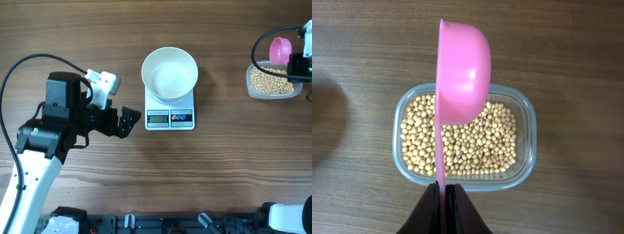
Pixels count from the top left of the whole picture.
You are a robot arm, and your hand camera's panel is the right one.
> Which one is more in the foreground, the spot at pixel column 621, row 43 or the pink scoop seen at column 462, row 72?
The pink scoop seen at column 462, row 72.
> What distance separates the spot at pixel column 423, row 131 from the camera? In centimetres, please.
23.9 cm.
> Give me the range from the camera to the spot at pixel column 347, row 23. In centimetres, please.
31.5 cm.
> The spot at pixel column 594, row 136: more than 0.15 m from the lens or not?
Yes.
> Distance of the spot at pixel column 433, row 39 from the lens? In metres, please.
0.320 m.
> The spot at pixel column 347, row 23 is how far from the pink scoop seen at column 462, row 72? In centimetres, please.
31.0 cm.
